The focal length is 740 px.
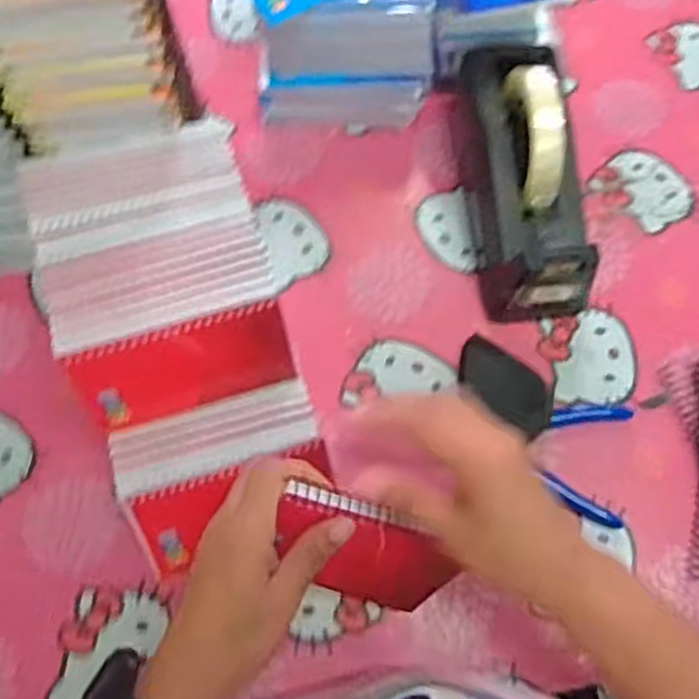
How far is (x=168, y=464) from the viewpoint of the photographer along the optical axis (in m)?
0.492

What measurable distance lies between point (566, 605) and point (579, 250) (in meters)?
0.238

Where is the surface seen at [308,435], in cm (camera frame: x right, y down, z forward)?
(-2.6, 5.4, 49.7)

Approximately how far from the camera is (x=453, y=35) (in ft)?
1.866

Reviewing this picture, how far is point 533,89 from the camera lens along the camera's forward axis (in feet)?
1.648

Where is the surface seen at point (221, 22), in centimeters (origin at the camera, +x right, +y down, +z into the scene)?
(-12.5, -31.9, 68.8)

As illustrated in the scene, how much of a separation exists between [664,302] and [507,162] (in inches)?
7.03

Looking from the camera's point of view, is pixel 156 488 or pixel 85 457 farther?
pixel 85 457

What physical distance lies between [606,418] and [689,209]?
20.5 centimetres

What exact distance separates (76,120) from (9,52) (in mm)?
62

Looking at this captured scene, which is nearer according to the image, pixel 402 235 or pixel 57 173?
pixel 57 173

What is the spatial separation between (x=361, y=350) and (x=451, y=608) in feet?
0.630

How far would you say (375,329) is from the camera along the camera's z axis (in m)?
0.587

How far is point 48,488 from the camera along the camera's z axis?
54.7 centimetres

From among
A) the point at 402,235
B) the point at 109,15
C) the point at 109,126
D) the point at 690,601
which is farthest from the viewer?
the point at 402,235

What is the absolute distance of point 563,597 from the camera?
0.373m

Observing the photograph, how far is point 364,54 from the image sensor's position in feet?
1.878

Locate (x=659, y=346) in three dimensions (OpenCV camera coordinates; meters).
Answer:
(0.244, -0.004, 0.580)

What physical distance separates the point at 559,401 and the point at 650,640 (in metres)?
0.231

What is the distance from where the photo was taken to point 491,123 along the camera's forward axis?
53.8cm

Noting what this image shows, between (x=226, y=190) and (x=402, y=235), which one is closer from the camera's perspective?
(x=226, y=190)

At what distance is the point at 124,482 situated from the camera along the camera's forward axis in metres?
0.488

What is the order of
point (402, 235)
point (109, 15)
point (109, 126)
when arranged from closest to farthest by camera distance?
point (109, 15)
point (109, 126)
point (402, 235)
